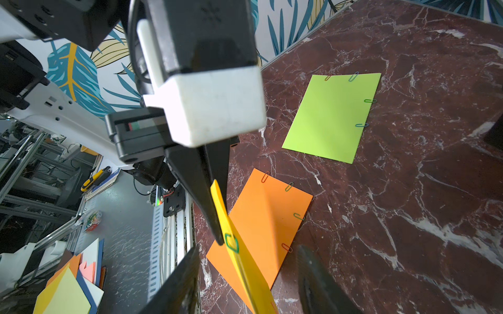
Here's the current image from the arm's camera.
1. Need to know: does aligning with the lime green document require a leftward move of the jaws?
No.
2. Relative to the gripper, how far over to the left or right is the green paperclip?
I'd say 11 millimetres left.
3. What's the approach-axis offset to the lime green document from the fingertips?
About 322 millimetres.
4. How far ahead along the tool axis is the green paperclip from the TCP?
16 millimetres or so.
